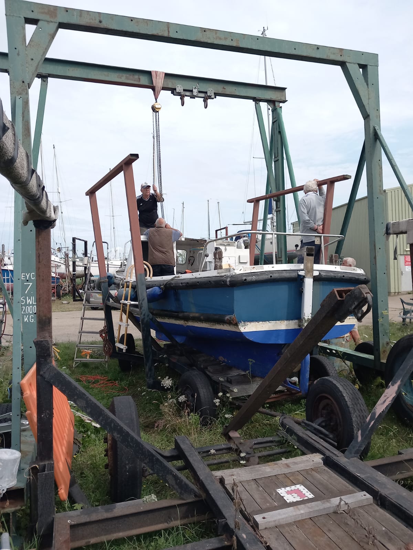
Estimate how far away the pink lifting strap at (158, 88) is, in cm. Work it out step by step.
Edge pixels: (153, 70), (157, 102)
True size ≈ 39.2 cm
Apparent size = √((157 − 153)² + (102 − 70)²) = 32 px
Focal length ≈ 440 px
Distance from the camera = focal length × true size ÷ apparent size = 440 × 39.2 ÷ 32 = 539.0 cm
